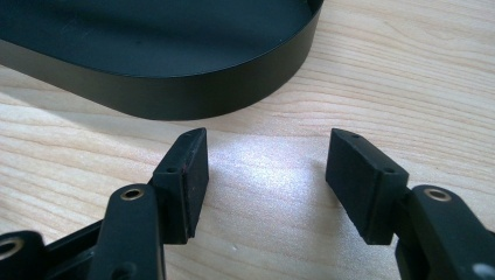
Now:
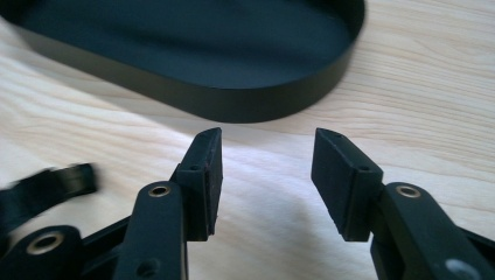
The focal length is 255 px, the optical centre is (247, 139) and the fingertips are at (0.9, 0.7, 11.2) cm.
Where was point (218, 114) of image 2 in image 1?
[151, 110]
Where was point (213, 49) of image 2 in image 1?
[149, 29]
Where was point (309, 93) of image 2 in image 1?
[266, 80]
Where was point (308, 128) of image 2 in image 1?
[258, 126]
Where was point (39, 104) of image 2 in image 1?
out of view
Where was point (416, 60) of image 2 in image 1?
[384, 44]
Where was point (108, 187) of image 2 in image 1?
out of view
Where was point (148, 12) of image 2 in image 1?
out of view
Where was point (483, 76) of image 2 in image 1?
[456, 63]
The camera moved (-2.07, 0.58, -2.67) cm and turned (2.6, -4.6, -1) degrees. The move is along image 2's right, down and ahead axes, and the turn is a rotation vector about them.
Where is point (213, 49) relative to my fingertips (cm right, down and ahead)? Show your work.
In image 1: (149, 29)
Lens distortion: small
With the camera's turn undone = (149, 29) rotated by (-2.6, 4.6, 1) degrees = (175, 44)
Parallax in x = 175 − 213 = -38 px
Pixels from centre = 175 − 247 = -72 px
Depth = (focal length × move right − pixels from centre × move ahead) / parallax = (255 × (-2.07) − (-72) × (-2.67)) / (-38) = (-527.85 − 192.24) / (-38) = -720.09 / (-38) = 18.9 cm
Right of the camera = (x − centre x) × depth / focal length = (213 − 247) × 18.9 / 255 = -2.5 cm
Down from the camera = (y − centre y) × depth / focal length = (49 − 139) × 18.9 / 255 = -6.7 cm
Offset = (right, down, depth) − fingertips = (-2.5, -6.7, 18.9) − (0.9, 0.7, 11.2) = (-3.4, -7.4, 7.7) cm
Is that point where the fingertips would close? no
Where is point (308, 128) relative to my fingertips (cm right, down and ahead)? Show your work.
In image 1: (258, 126)
Lens distortion: small
With the camera's turn undone = (258, 126) rotated by (-2.6, 4.6, 1) degrees = (279, 138)
Parallax in x = 279 − 308 = -29 px
Pixels from centre = 279 − 247 = 32 px
Depth = (focal length × move right − pixels from centre × move ahead) / parallax = (255 × (-2.07) − 32 × (-2.67)) / (-29) = (-527.85 − (-85.44)) / (-29) = -442.41 / (-29) = 15.3 cm
Right of the camera = (x − centre x) × depth / focal length = (308 − 247) × 15.3 / 255 = 3.7 cm
Down from the camera = (y − centre y) × depth / focal length = (128 − 139) × 15.3 / 255 = -0.7 cm
Offset = (right, down, depth) − fingertips = (3.7, -0.7, 15.3) − (0.9, 0.7, 11.2) = (2.8, -1.4, 4.1) cm
Is that point where the fingertips would close? no
